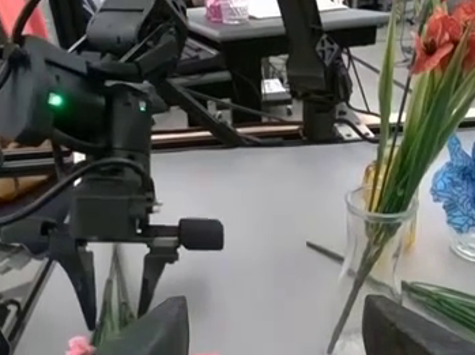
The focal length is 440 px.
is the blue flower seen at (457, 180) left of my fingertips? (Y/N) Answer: N.
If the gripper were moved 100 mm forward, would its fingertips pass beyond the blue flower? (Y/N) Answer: Y.
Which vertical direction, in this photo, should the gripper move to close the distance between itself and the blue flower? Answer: up
